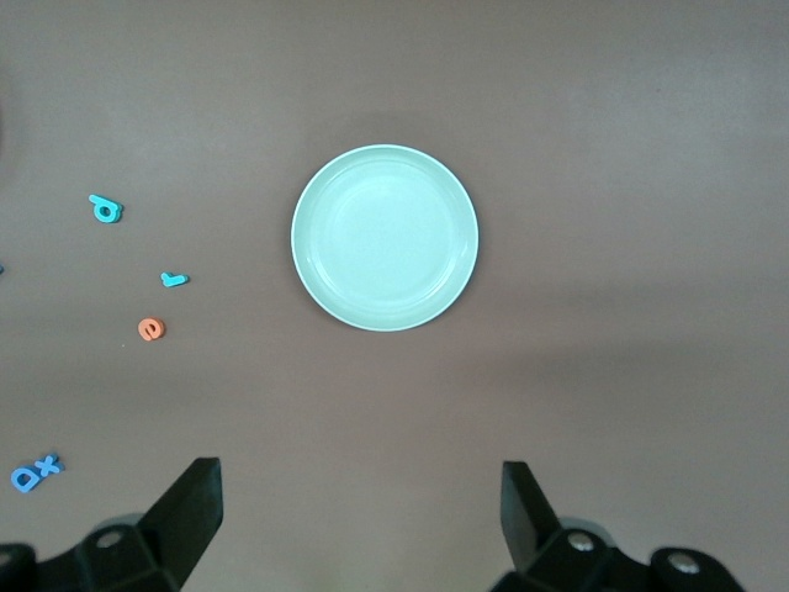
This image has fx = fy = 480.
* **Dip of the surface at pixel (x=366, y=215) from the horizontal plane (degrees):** 2
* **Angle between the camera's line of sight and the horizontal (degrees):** 79
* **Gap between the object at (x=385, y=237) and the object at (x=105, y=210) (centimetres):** 19
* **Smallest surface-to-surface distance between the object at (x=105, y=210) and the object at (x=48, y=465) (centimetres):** 30
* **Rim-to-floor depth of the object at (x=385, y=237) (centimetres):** 2
